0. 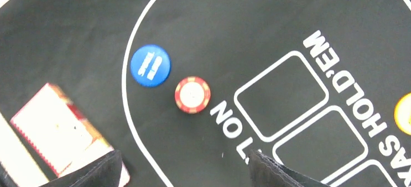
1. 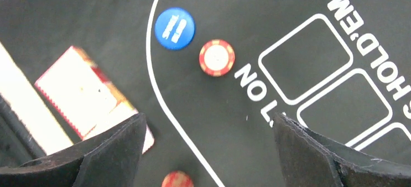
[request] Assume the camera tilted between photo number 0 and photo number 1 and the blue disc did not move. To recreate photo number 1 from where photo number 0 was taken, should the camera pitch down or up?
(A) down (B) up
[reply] A
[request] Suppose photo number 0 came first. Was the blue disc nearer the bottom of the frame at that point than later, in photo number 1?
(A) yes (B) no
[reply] A
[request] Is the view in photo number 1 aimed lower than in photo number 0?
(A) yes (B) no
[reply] A
